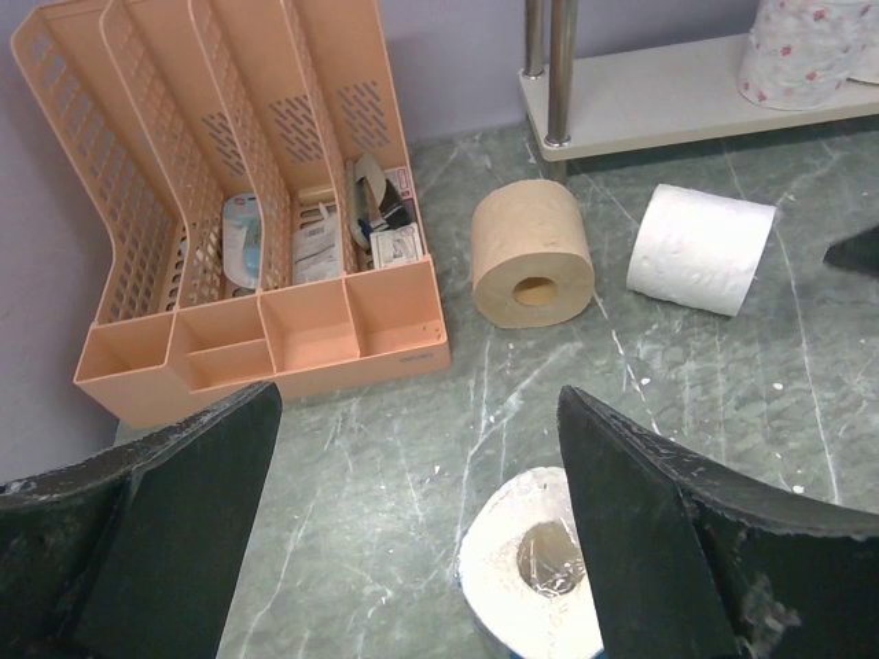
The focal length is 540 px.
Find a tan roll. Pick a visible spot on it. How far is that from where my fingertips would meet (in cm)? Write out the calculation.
Where the fingertips would meet: at (442, 401), depth ≈ 14.9 cm
Tan roll: at (532, 264), depth ≈ 47.4 cm
Forward = object depth - fingertip depth = 47.4 - 14.9 = 32.5 cm
Right of the fingertips ≈ 8.2 cm
Down from the fingertips ≈ -7.9 cm
Total distance = √(forward² + right² + down²) = √(32.5² + 8.2² + (-7.9)²) = 34.4 cm
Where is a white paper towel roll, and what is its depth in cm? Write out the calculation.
Position in the image: (701, 243)
Edges: (685, 305), (713, 196)
Apparent size = √((713 - 685)² + (305 - 196)²) = 113 px
True size ≈ 10.1 cm
Distance = focal length · true size / apparent size = 540 · 10.1 / 113 = 48.3 cm
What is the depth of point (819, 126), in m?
0.680
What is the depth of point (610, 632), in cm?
10.2
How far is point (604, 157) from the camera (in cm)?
69.5
